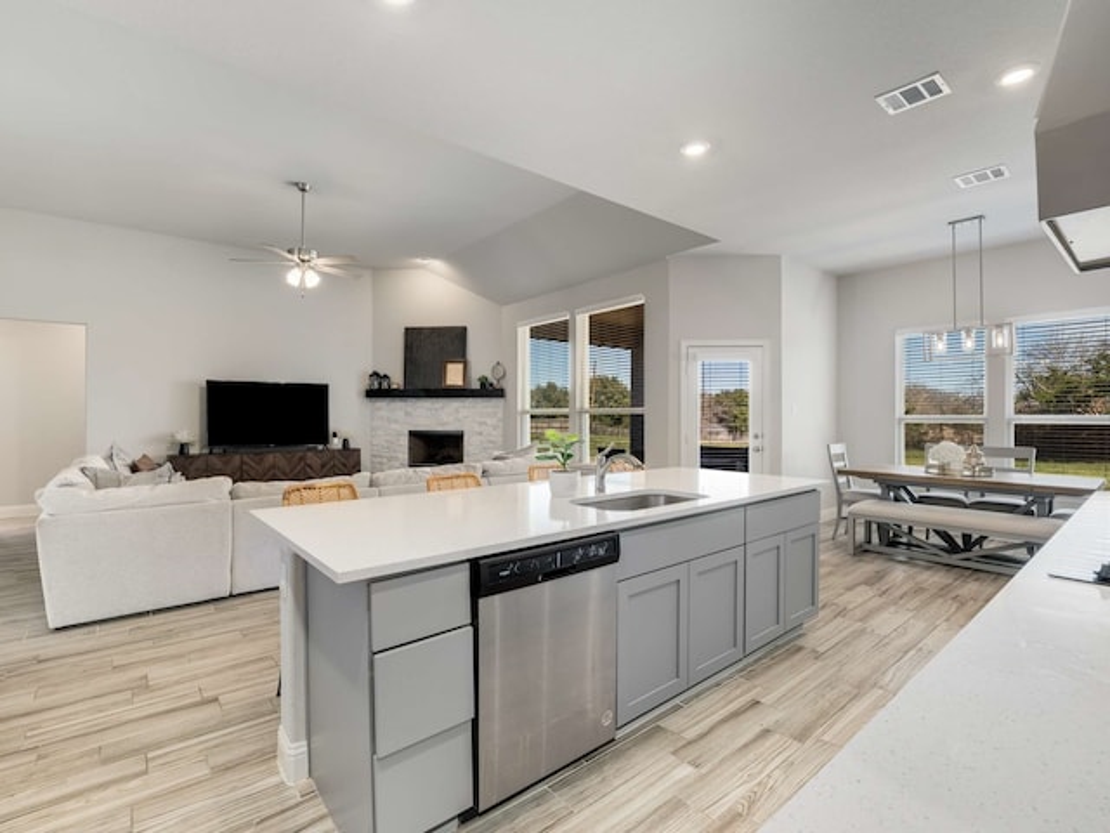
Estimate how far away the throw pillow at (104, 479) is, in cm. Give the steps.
Opposite edges: (82, 472), (122, 476)
Real size ~ 29.9 cm
Size in the image = sqrt((122 - 82)**2 + (476 - 472)**2) = 40 px
Focal length ~ 550 px
Depth = focal length * real size / size in the image = 550 * 29.9 / 40 = 411.1 cm
